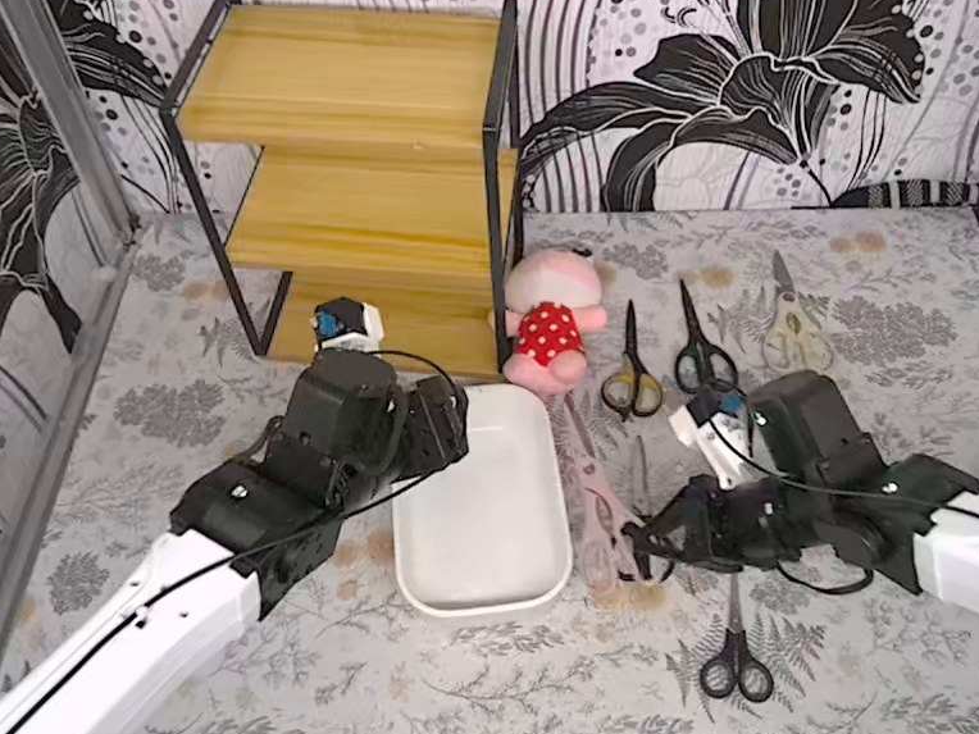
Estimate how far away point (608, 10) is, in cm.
105.2
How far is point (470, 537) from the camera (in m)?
0.936
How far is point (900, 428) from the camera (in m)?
1.033
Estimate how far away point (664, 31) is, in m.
1.079
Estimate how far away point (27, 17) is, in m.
1.009
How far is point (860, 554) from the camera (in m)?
0.614
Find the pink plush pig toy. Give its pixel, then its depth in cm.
(552, 299), 107.5 cm
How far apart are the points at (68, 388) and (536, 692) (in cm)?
67.0
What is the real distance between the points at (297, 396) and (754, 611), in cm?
53.6
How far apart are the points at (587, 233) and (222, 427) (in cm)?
51.4
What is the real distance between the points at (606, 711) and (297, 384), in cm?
46.2
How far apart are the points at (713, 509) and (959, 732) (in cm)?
33.9
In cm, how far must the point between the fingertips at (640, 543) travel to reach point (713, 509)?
10.7
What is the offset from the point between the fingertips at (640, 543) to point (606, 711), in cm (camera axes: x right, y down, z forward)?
-2.6, 15.9, 3.1
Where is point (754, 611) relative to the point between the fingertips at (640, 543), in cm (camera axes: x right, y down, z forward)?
12.1, 8.8, 8.8
